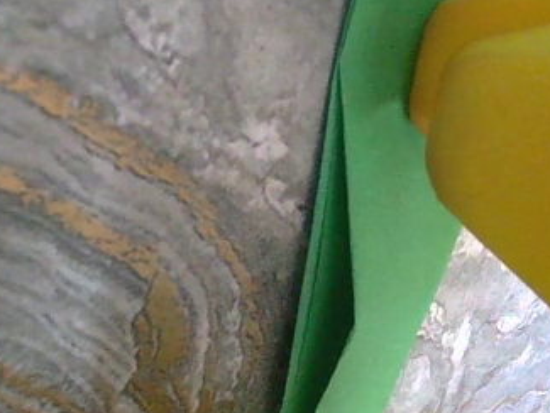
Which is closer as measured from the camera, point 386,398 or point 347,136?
point 347,136

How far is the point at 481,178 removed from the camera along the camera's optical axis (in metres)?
0.064

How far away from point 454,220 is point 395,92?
0.088ft

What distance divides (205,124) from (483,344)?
0.083 m

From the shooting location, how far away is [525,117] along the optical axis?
0.191ft

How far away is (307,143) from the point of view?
0.069 meters

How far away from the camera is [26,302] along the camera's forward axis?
2.02 inches

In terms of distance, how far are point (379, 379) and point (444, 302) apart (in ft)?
0.060

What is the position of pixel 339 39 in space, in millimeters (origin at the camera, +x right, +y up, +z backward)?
(7, 17, -68)

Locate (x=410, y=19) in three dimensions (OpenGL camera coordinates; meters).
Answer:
(0.015, 0.020, -0.073)

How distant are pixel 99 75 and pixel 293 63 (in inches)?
0.81

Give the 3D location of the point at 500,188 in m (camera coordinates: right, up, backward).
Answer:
(0.022, 0.002, -0.063)

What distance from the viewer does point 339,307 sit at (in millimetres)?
80

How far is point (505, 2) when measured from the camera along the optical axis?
0.071 m

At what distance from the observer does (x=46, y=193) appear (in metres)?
0.050

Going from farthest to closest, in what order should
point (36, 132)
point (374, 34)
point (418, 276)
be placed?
point (418, 276) → point (374, 34) → point (36, 132)

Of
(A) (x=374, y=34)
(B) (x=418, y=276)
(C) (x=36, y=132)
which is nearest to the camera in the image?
(C) (x=36, y=132)

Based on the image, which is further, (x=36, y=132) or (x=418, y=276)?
(x=418, y=276)

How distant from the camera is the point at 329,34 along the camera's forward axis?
0.221 feet

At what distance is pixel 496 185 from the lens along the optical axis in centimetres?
6.3

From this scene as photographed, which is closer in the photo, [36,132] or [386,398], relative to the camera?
[36,132]

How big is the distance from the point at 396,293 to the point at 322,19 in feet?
0.128
